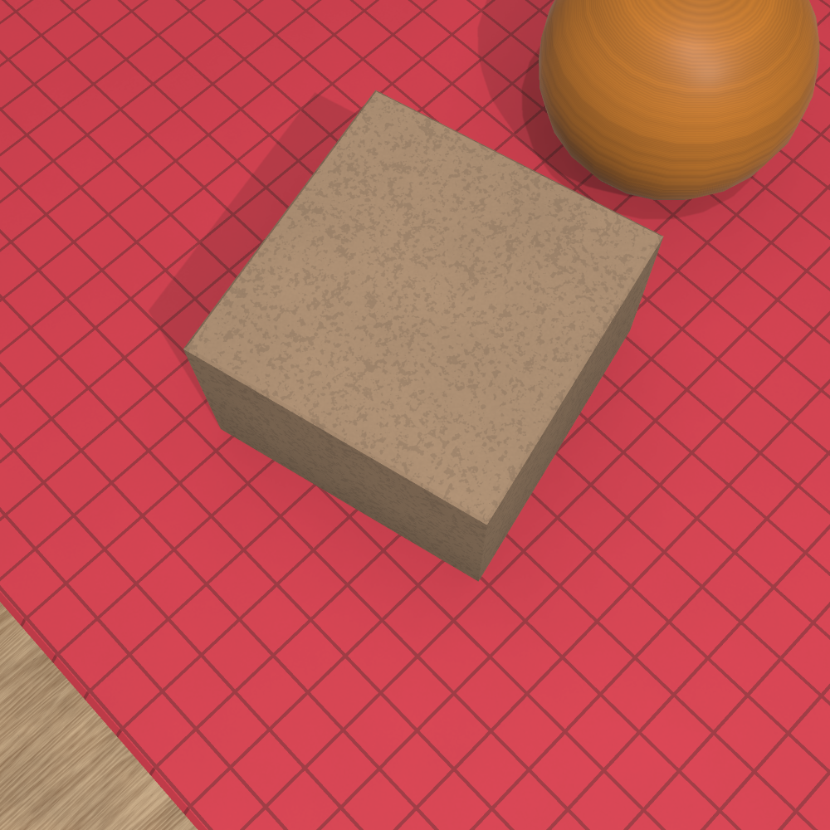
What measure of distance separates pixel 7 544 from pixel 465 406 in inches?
5.75

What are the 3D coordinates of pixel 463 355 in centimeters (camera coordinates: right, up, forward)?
(1.2, 1.5, 30.6)

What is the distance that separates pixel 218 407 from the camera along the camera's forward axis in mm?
341

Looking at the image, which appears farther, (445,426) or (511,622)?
(511,622)

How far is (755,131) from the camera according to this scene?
0.34 meters

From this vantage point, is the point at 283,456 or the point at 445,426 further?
the point at 283,456

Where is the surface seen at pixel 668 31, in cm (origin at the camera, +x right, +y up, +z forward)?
(6.8, 10.3, 32.6)

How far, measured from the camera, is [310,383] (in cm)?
30.4

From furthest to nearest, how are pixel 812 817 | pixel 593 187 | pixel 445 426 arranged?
pixel 593 187, pixel 812 817, pixel 445 426

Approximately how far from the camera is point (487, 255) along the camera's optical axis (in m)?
0.32

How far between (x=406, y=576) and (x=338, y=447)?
5.8 cm

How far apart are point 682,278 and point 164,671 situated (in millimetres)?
197

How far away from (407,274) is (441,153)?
1.48 inches

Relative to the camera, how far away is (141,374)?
1.217ft

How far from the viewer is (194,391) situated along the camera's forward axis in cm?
36.9

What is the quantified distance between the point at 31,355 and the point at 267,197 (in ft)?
0.29

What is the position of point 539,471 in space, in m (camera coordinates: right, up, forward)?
(0.035, -0.016, 0.340)

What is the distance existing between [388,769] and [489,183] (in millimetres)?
160

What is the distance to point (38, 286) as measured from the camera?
1.254ft

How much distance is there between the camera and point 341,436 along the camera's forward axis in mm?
299

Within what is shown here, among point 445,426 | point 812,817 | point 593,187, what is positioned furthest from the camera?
point 593,187

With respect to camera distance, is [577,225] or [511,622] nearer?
[577,225]

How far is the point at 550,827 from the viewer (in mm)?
322
